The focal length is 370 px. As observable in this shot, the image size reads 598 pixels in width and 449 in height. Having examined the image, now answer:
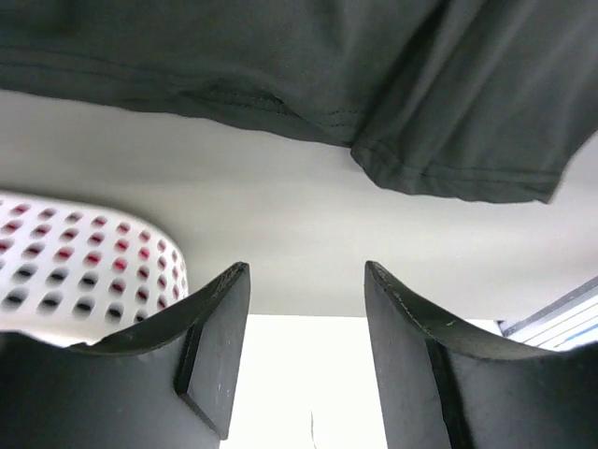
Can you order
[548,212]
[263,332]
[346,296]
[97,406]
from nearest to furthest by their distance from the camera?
[97,406]
[548,212]
[346,296]
[263,332]

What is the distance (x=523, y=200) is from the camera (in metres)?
0.182

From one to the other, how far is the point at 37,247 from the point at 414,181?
0.169m

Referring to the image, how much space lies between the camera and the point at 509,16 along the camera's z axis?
120mm

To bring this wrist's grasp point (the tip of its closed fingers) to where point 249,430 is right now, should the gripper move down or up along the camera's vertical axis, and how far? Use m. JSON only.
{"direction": "down", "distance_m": 0.170}

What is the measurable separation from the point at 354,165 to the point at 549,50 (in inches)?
3.58

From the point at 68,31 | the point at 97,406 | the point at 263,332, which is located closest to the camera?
the point at 97,406

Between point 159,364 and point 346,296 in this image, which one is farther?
point 346,296

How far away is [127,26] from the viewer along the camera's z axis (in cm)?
12.3

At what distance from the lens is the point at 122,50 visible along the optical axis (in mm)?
128

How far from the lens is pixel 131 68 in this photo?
132mm

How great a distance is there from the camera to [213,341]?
0.095 metres

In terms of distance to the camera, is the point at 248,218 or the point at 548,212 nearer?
the point at 248,218

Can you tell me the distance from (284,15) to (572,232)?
251mm

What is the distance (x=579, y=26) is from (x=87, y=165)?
20.9 cm

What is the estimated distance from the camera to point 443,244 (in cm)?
25.5

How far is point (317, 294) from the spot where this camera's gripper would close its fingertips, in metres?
0.153

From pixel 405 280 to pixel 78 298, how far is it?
0.228m

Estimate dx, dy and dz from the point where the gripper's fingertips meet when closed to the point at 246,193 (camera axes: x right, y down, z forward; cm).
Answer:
(-3.2, -3.6, 4.7)

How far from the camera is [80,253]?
0.521ft

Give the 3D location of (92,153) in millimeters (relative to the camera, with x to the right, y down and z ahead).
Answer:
(-97, -33, 166)

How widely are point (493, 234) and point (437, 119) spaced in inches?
5.48

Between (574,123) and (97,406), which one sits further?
(574,123)

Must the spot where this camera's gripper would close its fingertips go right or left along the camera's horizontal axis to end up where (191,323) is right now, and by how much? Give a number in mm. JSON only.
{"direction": "left", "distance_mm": 28}

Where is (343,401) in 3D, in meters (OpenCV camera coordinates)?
(0.040, 0.180, 0.371)

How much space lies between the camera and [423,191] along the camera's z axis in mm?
177

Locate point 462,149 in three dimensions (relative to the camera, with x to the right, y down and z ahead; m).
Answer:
(0.065, -0.031, 0.150)
